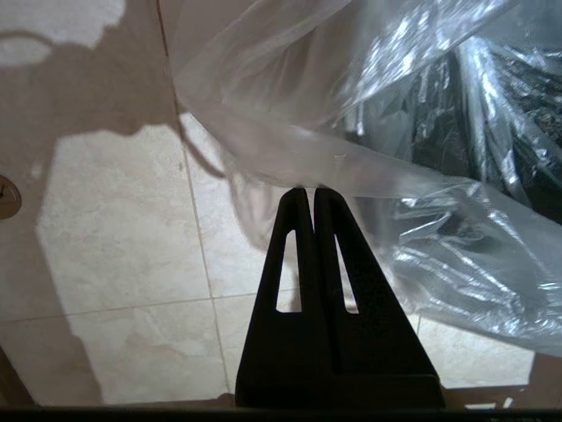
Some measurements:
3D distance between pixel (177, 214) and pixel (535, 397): 746 millimetres.
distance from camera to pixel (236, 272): 524 millimetres.
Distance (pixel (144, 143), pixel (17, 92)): 134 millimetres.
